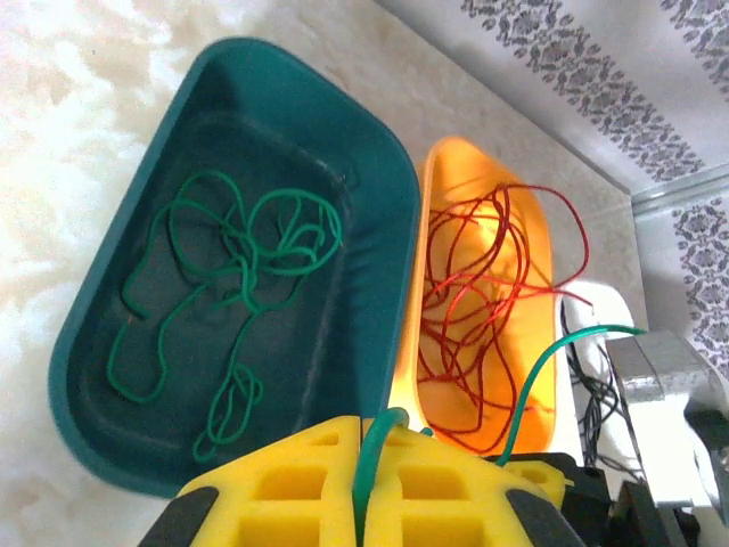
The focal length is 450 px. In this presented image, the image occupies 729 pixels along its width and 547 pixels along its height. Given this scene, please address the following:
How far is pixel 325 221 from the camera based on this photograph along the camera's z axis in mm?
326

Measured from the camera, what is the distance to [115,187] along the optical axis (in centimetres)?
25.3

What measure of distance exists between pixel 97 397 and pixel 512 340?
32.5 centimetres

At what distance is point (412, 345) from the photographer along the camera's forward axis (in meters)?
0.28

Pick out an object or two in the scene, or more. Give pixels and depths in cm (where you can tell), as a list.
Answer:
- teal bin [393, 274]: 29.2 cm
- green cable [371, 456]
- orange bin [456, 154]: 36.9 cm
- red cable [450, 342]

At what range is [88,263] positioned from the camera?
23.6cm

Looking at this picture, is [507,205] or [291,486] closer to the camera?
[291,486]

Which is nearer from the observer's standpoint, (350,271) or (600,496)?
(600,496)

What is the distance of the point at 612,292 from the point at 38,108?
0.51 metres

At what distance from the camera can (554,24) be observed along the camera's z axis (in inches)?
18.95

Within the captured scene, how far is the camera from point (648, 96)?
1.868 feet

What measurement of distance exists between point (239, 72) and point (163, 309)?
5.77 inches

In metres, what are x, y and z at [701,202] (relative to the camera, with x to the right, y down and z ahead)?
(0.564, -0.123, 0.727)

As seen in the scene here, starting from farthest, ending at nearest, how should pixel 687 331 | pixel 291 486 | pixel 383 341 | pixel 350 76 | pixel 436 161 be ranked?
pixel 687 331 → pixel 350 76 → pixel 436 161 → pixel 383 341 → pixel 291 486

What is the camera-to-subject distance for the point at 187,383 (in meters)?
0.25

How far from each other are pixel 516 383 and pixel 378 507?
0.36 metres

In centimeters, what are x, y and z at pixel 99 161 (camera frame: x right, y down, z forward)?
(-14.5, -6.5, 25.1)

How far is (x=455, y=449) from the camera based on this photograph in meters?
0.08
